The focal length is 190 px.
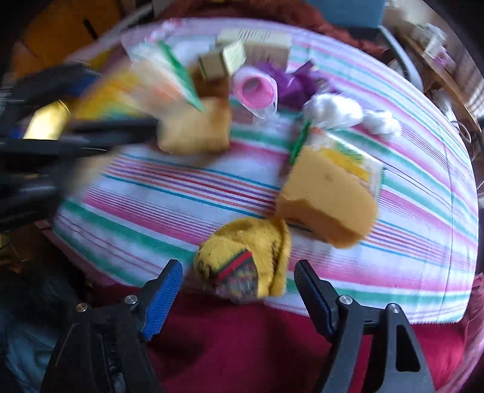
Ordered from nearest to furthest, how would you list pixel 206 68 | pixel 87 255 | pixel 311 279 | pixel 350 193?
pixel 311 279 < pixel 350 193 < pixel 206 68 < pixel 87 255

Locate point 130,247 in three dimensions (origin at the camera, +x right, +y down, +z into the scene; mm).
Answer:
(-109, 37, 164)

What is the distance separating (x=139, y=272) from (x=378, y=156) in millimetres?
301

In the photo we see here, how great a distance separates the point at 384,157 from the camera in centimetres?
17.4

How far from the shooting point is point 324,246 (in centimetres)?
15.7

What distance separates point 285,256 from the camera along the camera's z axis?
0.128 metres

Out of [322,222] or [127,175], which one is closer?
[322,222]

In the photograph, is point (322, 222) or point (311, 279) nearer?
point (311, 279)

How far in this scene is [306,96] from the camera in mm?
176

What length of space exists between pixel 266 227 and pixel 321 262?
6.8cm

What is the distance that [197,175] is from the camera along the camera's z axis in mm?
175

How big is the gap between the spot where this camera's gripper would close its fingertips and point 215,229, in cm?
4.5

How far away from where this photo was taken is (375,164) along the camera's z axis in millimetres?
152

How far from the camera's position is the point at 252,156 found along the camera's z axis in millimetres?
178

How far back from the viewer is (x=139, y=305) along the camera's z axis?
6.8cm

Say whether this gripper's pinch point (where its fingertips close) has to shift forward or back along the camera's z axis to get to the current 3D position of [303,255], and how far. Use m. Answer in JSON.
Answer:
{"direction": "forward", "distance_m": 0.027}

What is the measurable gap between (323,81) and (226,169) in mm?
166

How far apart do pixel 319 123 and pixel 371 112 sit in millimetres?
85

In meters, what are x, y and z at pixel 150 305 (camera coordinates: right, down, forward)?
(-0.039, 0.043, 0.070)

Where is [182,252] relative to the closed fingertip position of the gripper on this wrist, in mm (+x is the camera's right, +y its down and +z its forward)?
(-52, 1, 31)

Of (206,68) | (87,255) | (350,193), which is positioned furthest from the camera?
(87,255)

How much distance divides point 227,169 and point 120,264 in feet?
0.487

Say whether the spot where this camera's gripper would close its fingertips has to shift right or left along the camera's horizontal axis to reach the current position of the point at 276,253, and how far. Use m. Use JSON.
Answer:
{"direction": "right", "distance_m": 0.026}

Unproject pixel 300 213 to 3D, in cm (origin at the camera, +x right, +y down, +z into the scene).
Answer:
(4.4, 0.2, 12.6)

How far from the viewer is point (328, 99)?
0.502ft

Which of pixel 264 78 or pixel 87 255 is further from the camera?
pixel 87 255

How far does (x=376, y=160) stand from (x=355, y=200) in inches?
3.40
